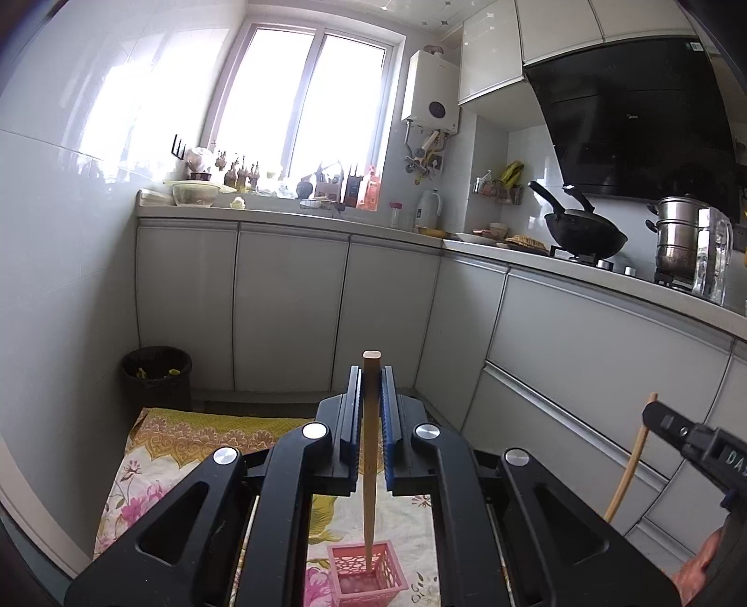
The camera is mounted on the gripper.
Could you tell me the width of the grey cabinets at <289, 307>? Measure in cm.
39.3 cm
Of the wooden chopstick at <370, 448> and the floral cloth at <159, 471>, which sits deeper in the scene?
the floral cloth
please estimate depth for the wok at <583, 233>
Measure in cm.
72.2 cm
